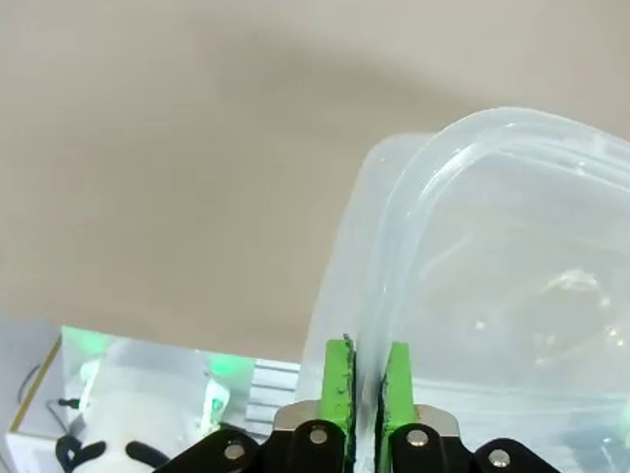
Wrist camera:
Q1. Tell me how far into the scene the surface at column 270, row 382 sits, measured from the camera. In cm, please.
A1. 65.0

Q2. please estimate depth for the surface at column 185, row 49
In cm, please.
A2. 36.3

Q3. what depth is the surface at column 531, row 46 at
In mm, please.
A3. 373

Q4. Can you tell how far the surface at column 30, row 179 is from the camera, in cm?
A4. 39.0

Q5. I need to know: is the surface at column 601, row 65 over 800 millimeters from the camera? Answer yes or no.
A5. no

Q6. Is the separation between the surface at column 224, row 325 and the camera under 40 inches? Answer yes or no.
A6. yes

